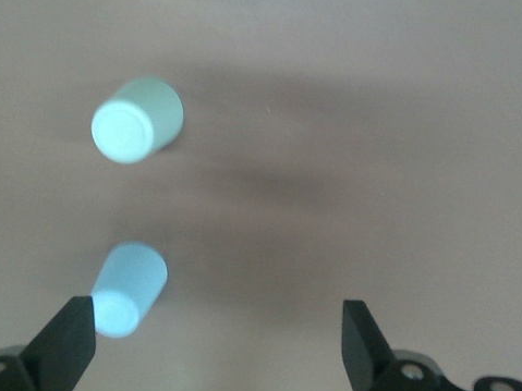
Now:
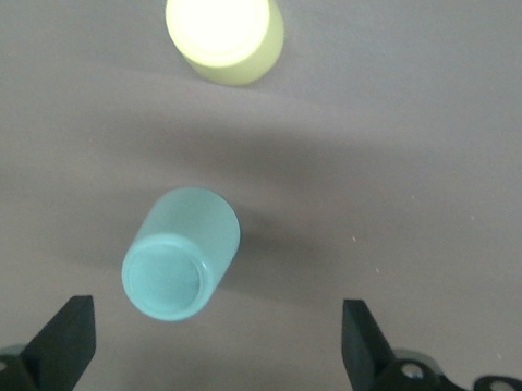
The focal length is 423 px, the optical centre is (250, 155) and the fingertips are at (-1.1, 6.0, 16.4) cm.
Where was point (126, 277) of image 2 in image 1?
[95, 130]
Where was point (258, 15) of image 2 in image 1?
out of view
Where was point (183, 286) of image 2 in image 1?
[134, 136]
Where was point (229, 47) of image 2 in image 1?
out of view
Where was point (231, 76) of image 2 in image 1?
out of view
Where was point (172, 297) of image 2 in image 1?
[127, 143]
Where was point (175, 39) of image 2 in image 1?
out of view
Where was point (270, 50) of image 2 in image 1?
out of view
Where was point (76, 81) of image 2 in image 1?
out of view
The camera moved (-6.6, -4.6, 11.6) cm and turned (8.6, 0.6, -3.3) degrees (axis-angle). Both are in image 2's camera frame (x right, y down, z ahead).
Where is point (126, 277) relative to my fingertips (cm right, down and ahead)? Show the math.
Match in image 1: (95, 130)
Lens distortion: small
Corrected for the turn = (95, 130) rotated by (-8.6, -0.6, 3.3) degrees = (90, 185)
Shift in y = 185 - 277 = -92 px
Pixels from centre = 185 - 155 = 30 px
Depth = (focal length · move down - pixels from centre · move ahead) / shift = (423 · (-4.6) - 30 · 11.6) / (-92) = (-1945.8 - 348) / (-92) = -2293.8 / (-92) = 24.9 cm
Right of the camera = (x - centre x) · depth / focal length = (126 - 250) · 24.9 / 423 = -7.3 cm
Down from the camera = (y - centre y) · depth / focal length = (277 - 155) · 24.9 / 423 = 7.2 cm
From the fingertips = (right, down, depth) - fingertips = (-7.3, 7.2, 24.9) - (-1.1, 6.0, 16.4) = (-6.2, 1.2, 8.5) cm
If I closed now, would that point be between the fingertips? no
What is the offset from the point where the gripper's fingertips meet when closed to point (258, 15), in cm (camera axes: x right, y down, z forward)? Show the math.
Match in image 1: out of view, so can't triangulate
Depth ≈ 22.5 cm
Right of the camera = (x - centre x) · depth / focal length = (258 - 250) · 22.5 / 423 = 0.4 cm
Down from the camera = (y - centre y) · depth / focal length = (15 - 155) · 22.5 / 423 = -7.4 cm
From the fingertips = (right, down, depth) - fingertips = (0.4, -7.4, 22.5) - (-1.1, 6.0, 16.4) = (1.5, -13.4, 6.1) cm
If I closed now, would that point be between the fingertips? no
